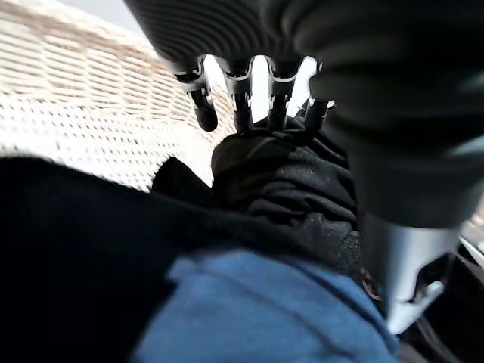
- farther item, the point at [137, 108] vs the point at [25, 53]: The point at [137, 108]
- larger camera distance the point at [215, 181] or the point at [133, 197]: The point at [215, 181]
- the point at [30, 196] range from camera: 7.7 cm
- the point at [168, 37] camera range: 7.8 cm
- the point at [220, 343] depth from viewpoint: 6.9 cm
- 3D dist the point at [25, 53] to the point at [30, 196]: 20.2 cm
